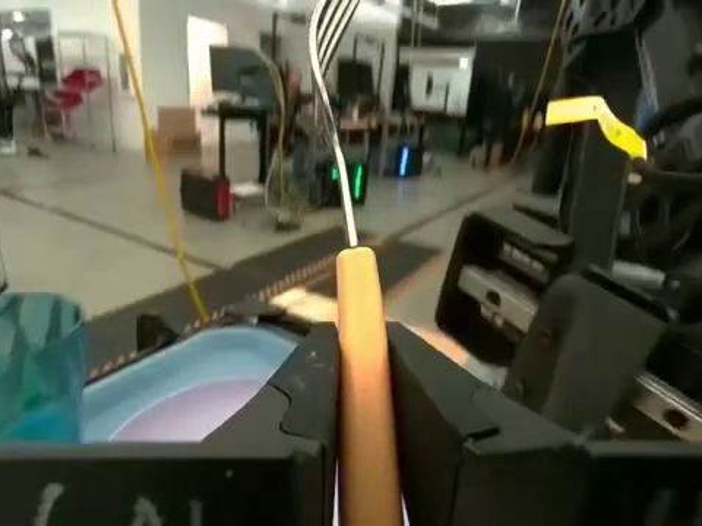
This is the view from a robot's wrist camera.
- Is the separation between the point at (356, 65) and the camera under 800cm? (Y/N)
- Y.
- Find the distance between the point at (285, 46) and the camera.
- I'd estimate 543.2cm.
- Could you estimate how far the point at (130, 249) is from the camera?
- Estimated at 329.4cm.
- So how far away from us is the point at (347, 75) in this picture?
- That's 570.5cm.
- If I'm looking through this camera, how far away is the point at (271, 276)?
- It's roughly 309.8cm from the lens.
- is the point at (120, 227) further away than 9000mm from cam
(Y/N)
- N.
